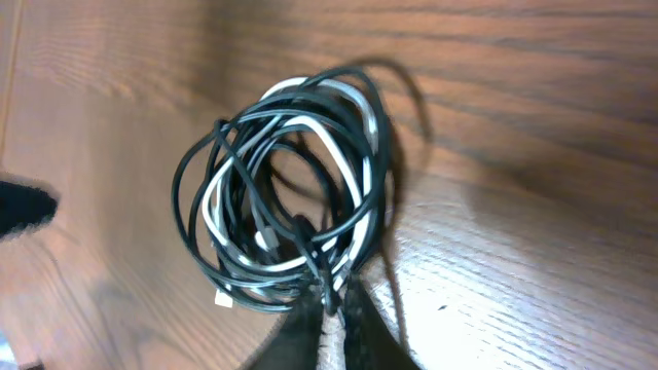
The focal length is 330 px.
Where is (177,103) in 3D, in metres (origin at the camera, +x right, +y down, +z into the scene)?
(-0.127, -0.068, 0.283)

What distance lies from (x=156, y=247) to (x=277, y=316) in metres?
0.149

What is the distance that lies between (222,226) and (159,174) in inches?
5.34

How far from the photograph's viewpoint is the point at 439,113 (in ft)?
0.497

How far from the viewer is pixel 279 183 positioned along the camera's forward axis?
208 mm

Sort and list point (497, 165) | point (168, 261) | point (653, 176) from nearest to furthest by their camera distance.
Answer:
point (653, 176) → point (497, 165) → point (168, 261)

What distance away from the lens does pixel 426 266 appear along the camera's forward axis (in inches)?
5.97

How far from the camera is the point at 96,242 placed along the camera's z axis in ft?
1.207

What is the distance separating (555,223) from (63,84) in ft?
1.912

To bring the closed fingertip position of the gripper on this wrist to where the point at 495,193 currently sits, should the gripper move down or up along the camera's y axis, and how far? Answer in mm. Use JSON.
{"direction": "up", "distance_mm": 31}

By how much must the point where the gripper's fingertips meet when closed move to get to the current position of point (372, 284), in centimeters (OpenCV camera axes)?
(2.4, 1.6, 7.2)

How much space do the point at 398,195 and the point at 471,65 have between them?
0.066m

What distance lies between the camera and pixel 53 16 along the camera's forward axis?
500mm

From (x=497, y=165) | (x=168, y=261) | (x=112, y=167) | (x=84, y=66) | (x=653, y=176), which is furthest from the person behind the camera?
(x=84, y=66)

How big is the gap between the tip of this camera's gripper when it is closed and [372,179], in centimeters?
7.4

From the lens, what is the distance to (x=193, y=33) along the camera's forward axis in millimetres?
273

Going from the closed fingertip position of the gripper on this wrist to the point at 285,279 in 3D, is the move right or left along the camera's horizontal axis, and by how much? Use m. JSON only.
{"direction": "left", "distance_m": 0.021}

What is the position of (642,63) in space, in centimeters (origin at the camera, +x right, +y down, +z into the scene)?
(10.7, -4.1, 11.2)

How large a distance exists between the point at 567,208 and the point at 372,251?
0.274 feet

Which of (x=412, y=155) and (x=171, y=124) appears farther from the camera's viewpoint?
(x=171, y=124)

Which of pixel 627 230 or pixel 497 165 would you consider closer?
pixel 627 230

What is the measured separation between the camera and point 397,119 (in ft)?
0.537

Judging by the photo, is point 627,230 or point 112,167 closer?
point 627,230

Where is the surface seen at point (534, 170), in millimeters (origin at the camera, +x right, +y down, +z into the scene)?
(81, -5, 129)

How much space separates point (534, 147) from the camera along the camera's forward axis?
0.129 meters

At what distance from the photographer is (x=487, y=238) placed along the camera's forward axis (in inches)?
5.40
